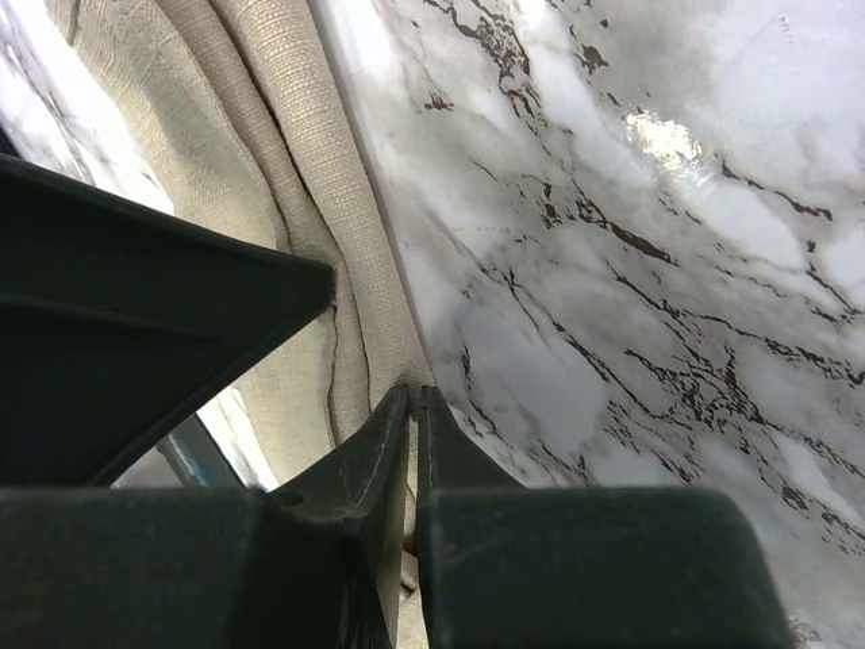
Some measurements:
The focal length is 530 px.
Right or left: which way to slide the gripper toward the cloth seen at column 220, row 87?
I'd say left.
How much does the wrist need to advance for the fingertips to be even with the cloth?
About 5.5 cm along the axis.
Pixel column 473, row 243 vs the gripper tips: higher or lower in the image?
Pixel column 473, row 243 is higher in the image.
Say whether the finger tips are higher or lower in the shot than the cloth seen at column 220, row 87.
In the shot, the finger tips appear lower than the cloth seen at column 220, row 87.
